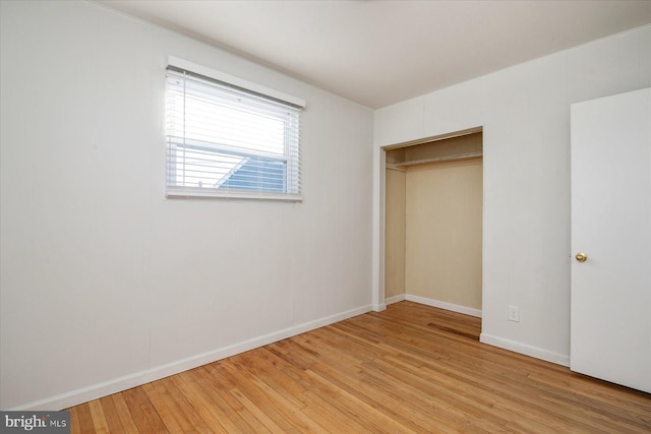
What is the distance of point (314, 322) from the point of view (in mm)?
3320

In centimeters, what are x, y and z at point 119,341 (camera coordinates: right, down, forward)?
(-141, 85, 212)

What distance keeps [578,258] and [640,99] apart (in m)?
1.17

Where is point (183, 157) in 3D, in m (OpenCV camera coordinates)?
(-1.10, -0.46, 2.39)

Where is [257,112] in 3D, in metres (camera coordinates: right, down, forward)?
(-0.62, -0.96, 2.84)

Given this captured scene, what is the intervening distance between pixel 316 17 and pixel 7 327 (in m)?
2.70

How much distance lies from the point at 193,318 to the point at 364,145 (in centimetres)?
271

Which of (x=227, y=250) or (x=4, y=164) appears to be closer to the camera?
(x=4, y=164)

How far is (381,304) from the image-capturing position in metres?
4.02

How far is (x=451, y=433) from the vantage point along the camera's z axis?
1.70 meters

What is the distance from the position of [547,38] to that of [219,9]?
2444 mm

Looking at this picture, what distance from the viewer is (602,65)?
2408mm

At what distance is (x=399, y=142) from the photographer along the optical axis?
3746 mm

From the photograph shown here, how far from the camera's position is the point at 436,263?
4.23m

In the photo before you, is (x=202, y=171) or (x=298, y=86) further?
(x=298, y=86)

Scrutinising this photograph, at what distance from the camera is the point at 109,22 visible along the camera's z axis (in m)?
2.09

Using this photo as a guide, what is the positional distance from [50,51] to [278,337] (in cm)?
273

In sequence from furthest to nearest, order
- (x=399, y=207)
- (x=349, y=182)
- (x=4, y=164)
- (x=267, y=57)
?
(x=399, y=207) → (x=349, y=182) → (x=267, y=57) → (x=4, y=164)

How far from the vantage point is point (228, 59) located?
8.68 ft

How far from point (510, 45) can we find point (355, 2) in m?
1.38

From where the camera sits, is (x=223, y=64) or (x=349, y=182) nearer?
(x=223, y=64)

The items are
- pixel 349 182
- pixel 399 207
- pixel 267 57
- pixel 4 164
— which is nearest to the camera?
pixel 4 164

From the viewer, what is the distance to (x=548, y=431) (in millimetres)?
1729
